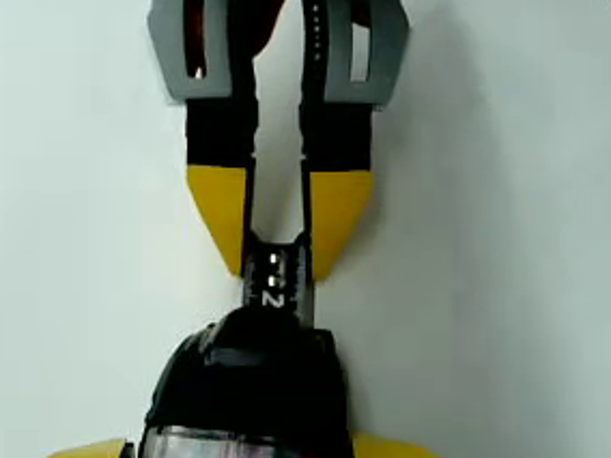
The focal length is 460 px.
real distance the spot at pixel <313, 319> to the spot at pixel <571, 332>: 4.6 inches
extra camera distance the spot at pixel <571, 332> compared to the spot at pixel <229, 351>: 3.2 inches
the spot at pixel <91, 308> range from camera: 6.9 inches
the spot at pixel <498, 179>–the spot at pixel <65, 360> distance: 8.4 inches
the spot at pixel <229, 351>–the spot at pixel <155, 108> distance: 6.5 inches
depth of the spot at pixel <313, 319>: 7.0 inches
